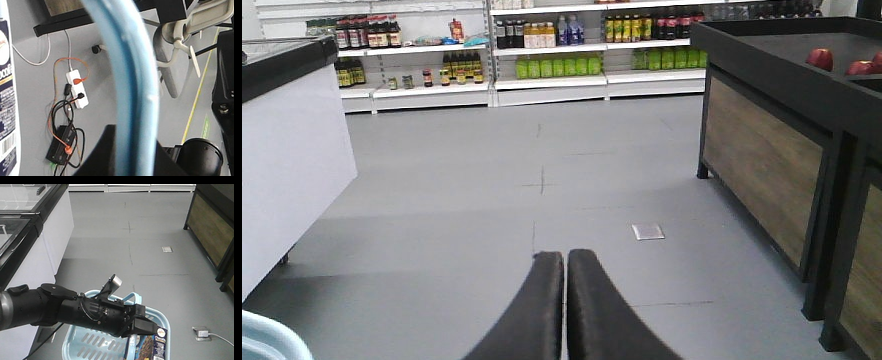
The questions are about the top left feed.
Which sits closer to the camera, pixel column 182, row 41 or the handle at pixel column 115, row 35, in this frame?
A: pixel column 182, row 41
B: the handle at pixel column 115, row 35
B
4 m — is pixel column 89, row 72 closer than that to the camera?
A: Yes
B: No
A
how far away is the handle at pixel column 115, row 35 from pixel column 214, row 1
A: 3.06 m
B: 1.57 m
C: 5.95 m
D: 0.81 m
B
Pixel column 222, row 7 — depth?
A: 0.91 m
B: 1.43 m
B
